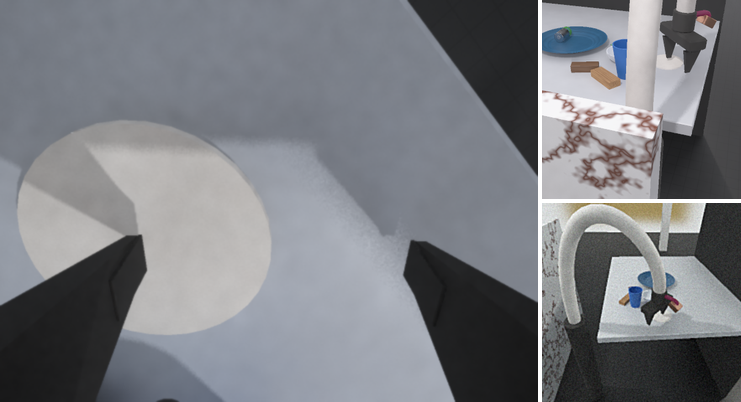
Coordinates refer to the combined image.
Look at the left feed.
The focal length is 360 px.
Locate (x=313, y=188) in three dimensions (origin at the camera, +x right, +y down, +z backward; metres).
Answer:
(0.015, -0.004, -0.124)

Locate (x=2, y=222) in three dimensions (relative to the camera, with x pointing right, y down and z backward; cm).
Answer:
(-10.0, 0.8, -13.4)

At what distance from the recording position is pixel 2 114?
115 mm

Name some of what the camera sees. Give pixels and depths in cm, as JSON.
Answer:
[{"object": "coaster", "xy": [157, 201], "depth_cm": 12.3}]

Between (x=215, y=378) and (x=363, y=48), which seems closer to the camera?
(x=363, y=48)

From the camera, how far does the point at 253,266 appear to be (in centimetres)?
13.5

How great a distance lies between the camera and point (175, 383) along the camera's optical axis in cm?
17.5

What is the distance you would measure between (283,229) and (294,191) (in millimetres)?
16

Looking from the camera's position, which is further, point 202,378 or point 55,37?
point 202,378

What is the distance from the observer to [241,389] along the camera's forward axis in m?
0.176

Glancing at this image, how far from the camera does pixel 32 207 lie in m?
0.126

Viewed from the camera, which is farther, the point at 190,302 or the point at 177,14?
the point at 190,302

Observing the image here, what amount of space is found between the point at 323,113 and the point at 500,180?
66 millimetres

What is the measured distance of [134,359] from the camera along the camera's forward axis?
0.167m

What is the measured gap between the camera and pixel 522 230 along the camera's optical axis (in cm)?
13.0

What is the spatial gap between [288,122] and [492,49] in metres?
0.722

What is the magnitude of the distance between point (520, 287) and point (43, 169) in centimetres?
18.3

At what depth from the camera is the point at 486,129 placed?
4.45 inches
